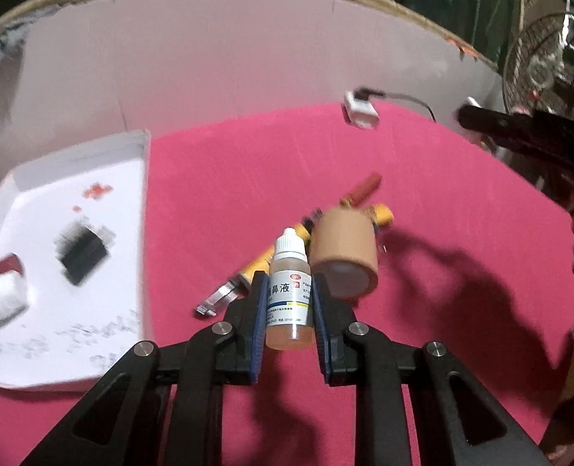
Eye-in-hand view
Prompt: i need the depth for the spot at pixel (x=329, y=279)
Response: The z-distance from the camera to the spot at pixel (x=329, y=279) is 6.5 inches.

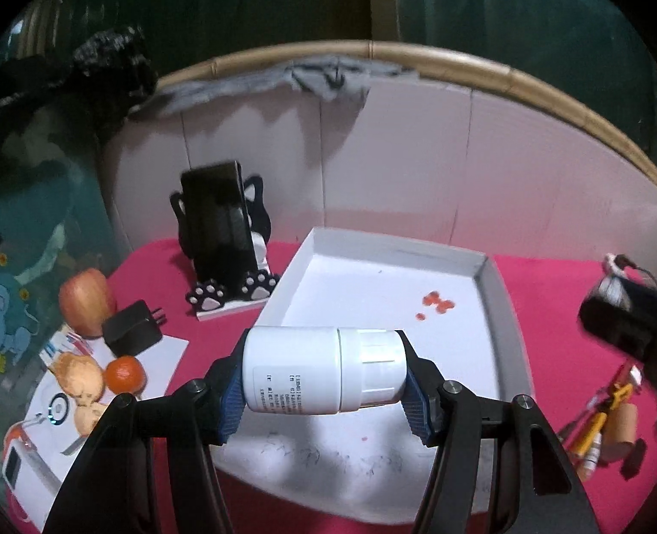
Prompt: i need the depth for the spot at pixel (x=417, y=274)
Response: The z-distance from the camera to the spot at pixel (x=417, y=274) is 13.5 inches.

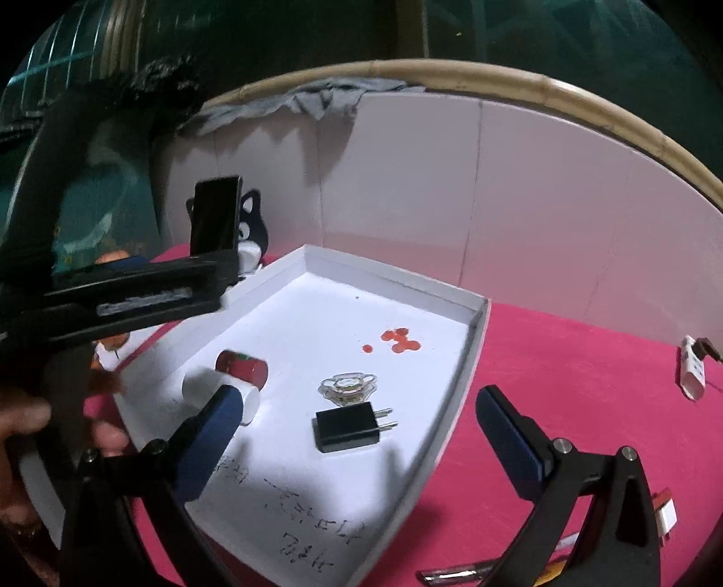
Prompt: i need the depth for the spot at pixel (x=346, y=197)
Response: The z-distance from the camera to the spot at pixel (x=346, y=197) is 13.5 inches.

